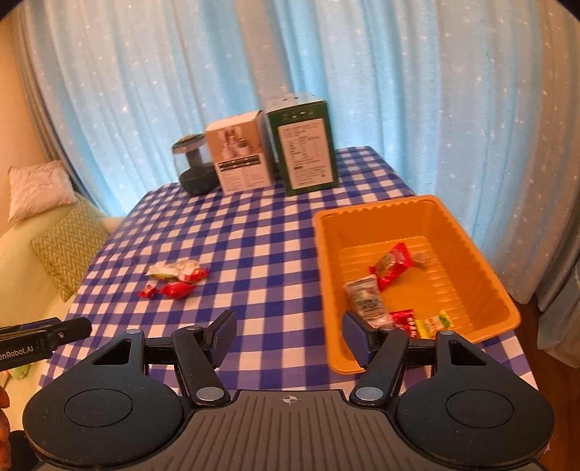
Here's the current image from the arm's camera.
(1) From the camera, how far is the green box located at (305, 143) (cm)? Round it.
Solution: I'd say 54 cm.
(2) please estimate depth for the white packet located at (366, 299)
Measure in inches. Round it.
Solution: It's 13 in away.
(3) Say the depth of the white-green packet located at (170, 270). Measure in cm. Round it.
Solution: It's 47 cm away.
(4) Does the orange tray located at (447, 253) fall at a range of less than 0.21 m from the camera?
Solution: no
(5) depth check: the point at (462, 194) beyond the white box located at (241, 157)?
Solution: yes
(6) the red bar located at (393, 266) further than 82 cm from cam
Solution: no
